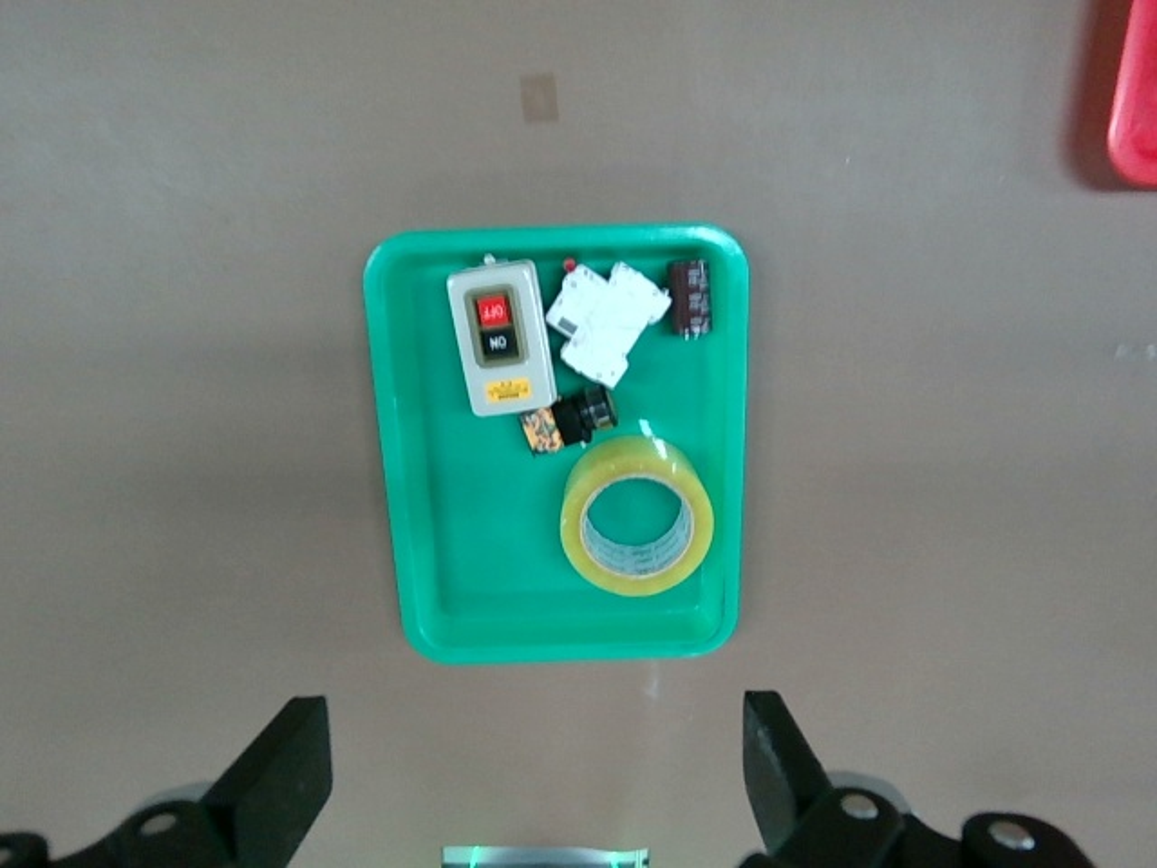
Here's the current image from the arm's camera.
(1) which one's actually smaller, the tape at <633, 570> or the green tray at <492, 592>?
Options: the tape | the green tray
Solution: the tape
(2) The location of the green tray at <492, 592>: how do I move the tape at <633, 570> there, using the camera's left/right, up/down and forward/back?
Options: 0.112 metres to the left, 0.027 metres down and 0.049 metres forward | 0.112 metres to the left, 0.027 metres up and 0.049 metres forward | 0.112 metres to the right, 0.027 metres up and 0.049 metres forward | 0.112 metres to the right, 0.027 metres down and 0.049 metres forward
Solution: 0.112 metres to the left, 0.027 metres down and 0.049 metres forward
